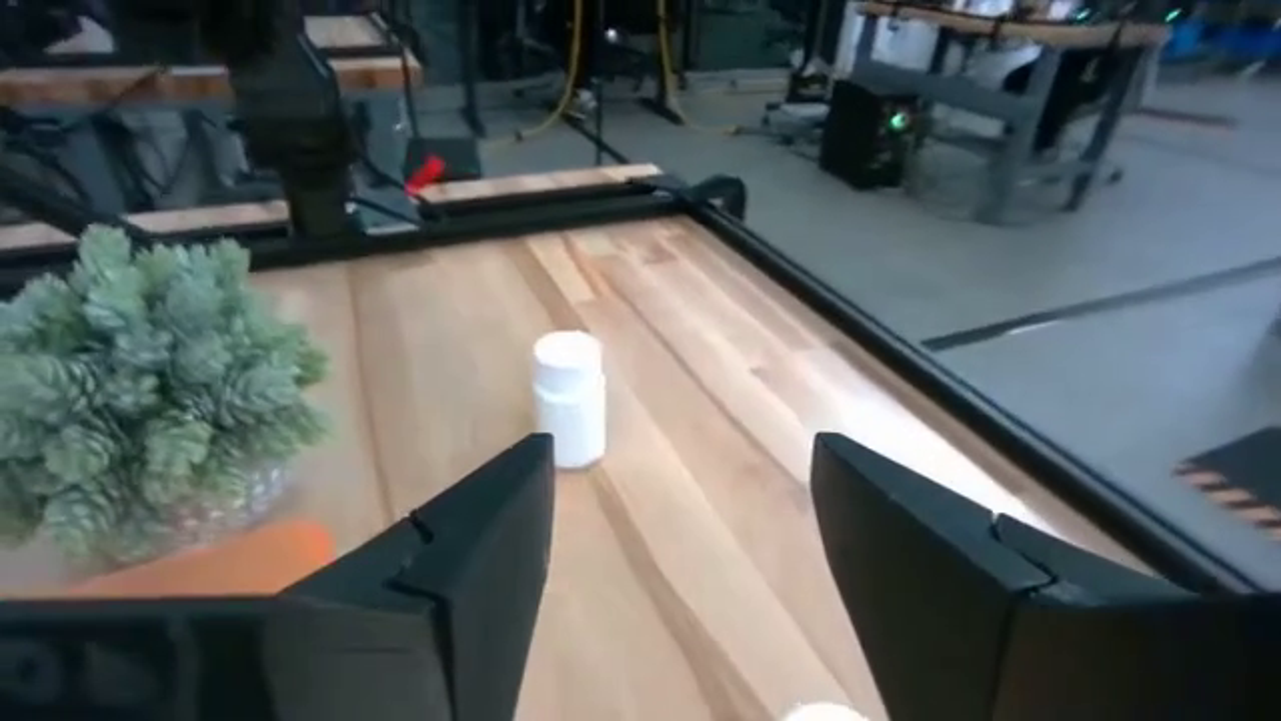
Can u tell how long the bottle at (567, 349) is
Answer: About 8 cm.
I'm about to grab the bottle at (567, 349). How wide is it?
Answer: It's about 4 cm across.
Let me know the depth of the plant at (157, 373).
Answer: That's 25 cm.
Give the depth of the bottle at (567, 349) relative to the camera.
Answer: Depth: 35 cm.
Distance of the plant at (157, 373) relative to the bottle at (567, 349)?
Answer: 18 cm
